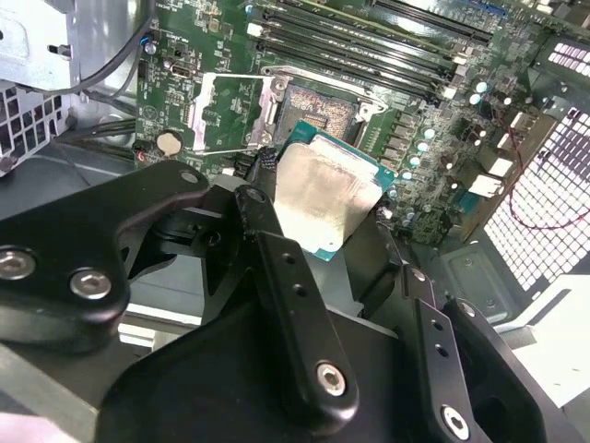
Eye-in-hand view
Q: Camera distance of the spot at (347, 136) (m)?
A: About 0.305 m.
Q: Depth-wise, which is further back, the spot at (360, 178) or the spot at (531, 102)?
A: The spot at (531, 102).
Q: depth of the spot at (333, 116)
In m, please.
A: About 0.294 m.
